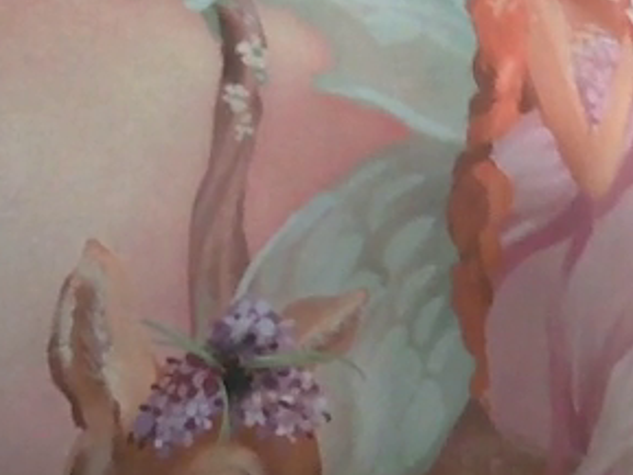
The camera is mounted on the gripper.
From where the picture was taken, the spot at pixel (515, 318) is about 9.5 cm away.
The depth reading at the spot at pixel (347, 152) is 8.9 cm.
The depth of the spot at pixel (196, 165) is 8.2 cm.
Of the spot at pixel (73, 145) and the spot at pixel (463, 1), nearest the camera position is the spot at pixel (73, 145).
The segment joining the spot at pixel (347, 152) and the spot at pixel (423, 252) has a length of 1.3 cm.
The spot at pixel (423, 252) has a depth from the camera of 9.1 cm.
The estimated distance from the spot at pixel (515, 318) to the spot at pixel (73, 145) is 5.0 cm.
